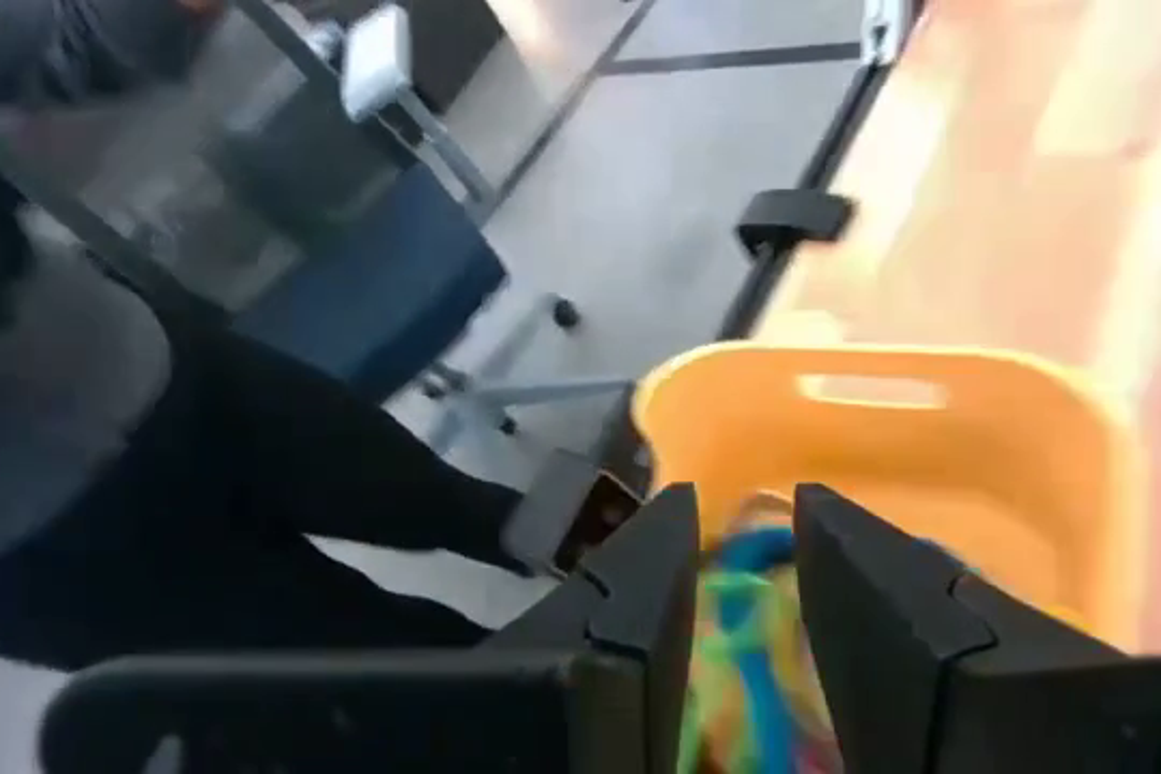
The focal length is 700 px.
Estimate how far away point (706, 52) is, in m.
2.011
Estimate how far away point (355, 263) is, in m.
1.175
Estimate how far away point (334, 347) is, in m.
1.066
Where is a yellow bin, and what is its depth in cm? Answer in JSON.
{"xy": [959, 437], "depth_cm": 21.5}
